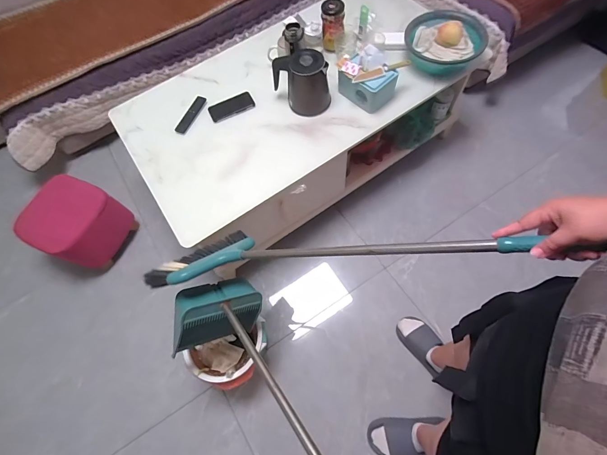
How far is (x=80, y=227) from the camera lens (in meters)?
1.224

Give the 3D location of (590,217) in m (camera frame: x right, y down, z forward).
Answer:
(0.332, -0.012, 0.368)

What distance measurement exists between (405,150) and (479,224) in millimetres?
484

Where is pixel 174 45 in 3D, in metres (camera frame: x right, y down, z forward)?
(-0.588, -0.832, 1.457)

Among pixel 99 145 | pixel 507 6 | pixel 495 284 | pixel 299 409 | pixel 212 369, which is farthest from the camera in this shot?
pixel 99 145

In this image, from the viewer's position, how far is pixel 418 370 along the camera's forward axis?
1.186m

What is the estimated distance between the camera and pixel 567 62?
1.908m

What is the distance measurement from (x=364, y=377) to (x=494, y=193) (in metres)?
1.057

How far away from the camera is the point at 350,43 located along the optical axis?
3.929 feet

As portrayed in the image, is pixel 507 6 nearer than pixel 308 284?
Yes

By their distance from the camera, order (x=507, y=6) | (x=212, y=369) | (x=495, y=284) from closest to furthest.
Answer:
(x=212, y=369) → (x=495, y=284) → (x=507, y=6)

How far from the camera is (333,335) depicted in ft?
4.108

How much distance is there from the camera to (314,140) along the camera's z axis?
106.5 centimetres

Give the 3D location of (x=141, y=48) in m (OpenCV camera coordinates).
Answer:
(-0.701, -0.780, 1.383)

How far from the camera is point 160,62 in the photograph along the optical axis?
146.2cm

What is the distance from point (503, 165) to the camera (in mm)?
1595

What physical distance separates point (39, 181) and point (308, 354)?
1.631 metres

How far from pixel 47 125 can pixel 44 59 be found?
10.54 inches

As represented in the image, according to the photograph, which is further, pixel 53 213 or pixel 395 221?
pixel 395 221

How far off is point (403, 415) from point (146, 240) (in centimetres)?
125.0

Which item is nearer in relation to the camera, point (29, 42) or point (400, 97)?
point (400, 97)

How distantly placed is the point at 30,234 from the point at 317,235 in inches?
41.37

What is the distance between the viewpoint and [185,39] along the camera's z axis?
4.817 ft
